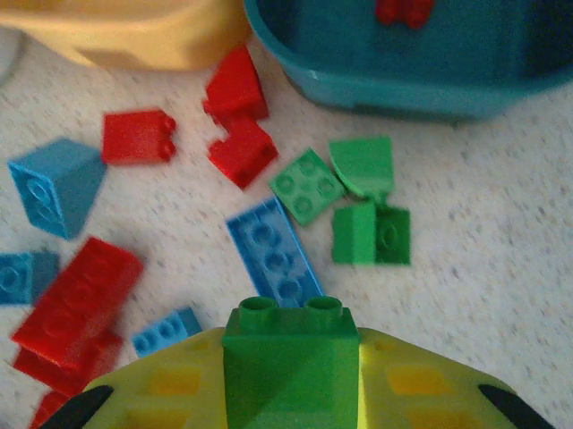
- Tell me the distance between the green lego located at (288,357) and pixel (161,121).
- Roughly 179 millimeters in a straight line.
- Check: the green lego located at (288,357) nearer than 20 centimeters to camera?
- Yes
